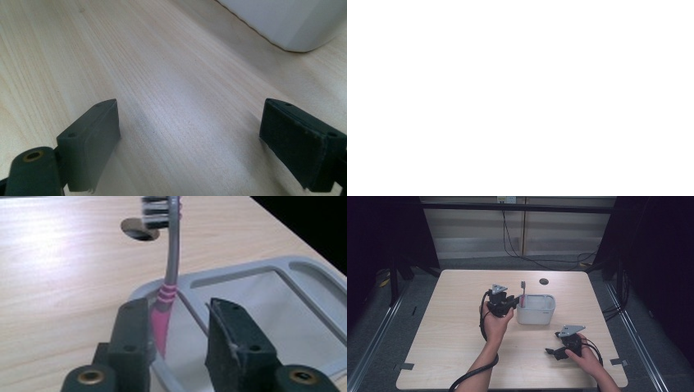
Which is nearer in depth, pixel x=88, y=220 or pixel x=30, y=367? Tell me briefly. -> Out of pixel x=88, y=220 and pixel x=30, y=367, closest to the camera is pixel x=30, y=367.
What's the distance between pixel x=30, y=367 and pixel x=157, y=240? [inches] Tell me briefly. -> Straight-line distance, pixel x=30, y=367 to pixel x=157, y=240: 8.8 inches.
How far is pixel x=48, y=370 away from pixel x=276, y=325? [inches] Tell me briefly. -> Between pixel x=48, y=370 and pixel x=276, y=325, the distance is 6.7 inches.
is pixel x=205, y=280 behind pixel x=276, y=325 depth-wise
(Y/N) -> N
